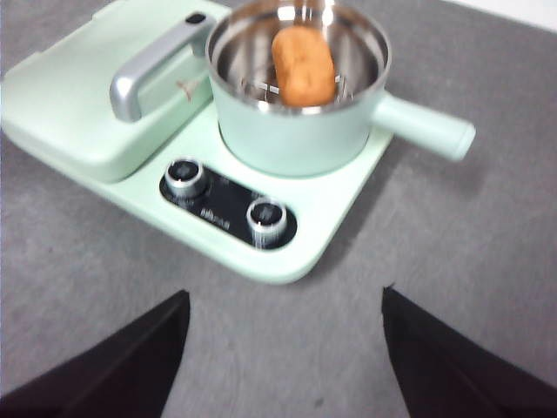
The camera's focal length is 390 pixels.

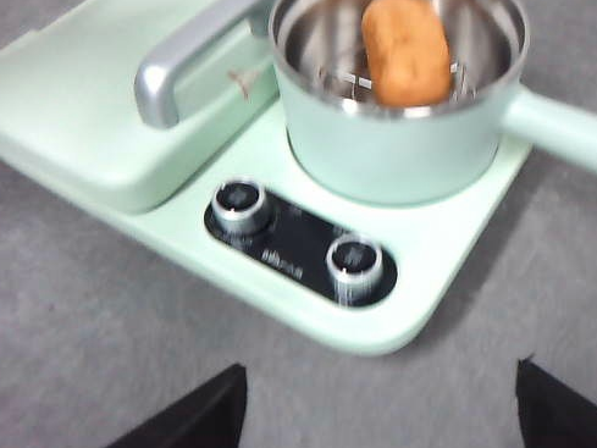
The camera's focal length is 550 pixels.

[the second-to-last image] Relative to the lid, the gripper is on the right.
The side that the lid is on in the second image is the left.
